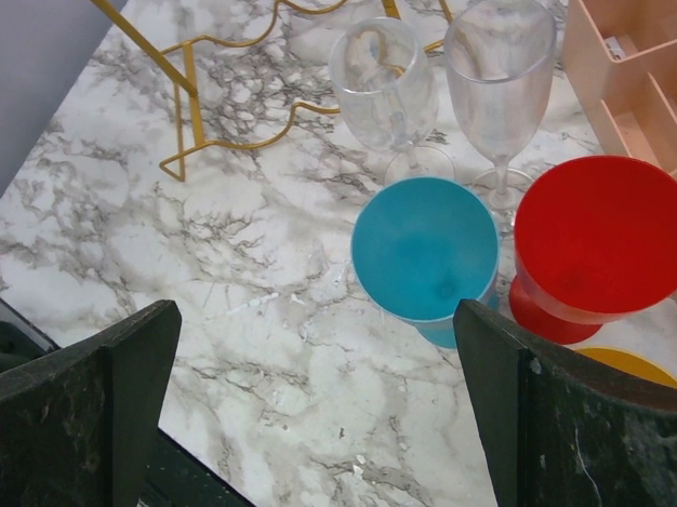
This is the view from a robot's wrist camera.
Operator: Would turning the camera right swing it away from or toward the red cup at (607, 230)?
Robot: toward
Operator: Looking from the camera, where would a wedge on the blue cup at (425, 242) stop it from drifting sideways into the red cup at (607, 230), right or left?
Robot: right
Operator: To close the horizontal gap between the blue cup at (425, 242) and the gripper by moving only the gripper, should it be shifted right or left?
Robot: right
